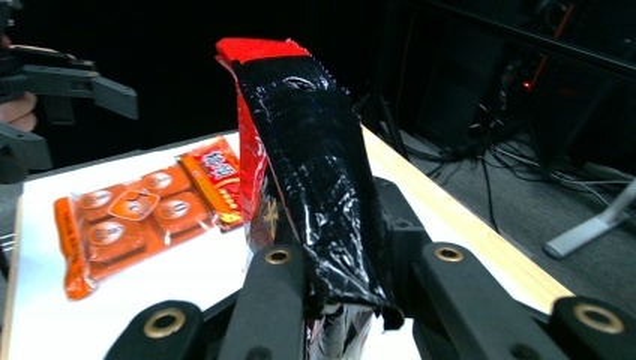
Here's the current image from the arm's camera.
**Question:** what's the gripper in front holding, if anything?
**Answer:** it's holding a shiny black and red package.

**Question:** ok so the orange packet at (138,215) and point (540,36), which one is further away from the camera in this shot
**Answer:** Point (540,36)

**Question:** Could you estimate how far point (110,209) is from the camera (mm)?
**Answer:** 416 millimetres

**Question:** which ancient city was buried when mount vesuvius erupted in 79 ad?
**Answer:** pompeii was buried under ash, along with nearby towns like herculaneum.

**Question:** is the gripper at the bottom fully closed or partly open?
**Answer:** partly open, around something

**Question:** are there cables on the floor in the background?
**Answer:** yes, there are

